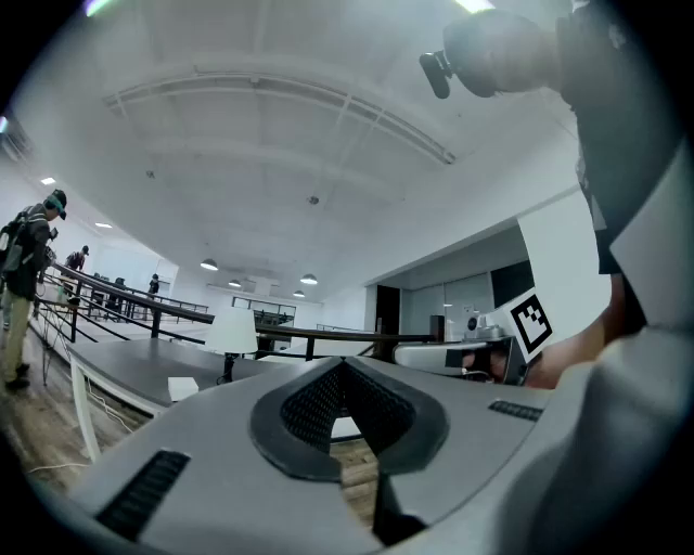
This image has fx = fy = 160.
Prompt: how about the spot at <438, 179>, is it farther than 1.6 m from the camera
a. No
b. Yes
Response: b. Yes

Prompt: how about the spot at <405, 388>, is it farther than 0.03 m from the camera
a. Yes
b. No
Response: a. Yes

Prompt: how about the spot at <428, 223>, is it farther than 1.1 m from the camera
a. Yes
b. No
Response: a. Yes

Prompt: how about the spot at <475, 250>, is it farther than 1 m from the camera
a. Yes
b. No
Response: a. Yes

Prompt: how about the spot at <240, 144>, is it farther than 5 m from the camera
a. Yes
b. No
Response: b. No

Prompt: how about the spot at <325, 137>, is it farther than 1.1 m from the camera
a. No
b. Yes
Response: b. Yes

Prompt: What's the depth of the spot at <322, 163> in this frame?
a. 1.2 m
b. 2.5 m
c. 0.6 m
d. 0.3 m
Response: b. 2.5 m

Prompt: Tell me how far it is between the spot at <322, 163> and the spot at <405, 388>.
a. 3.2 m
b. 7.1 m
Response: a. 3.2 m

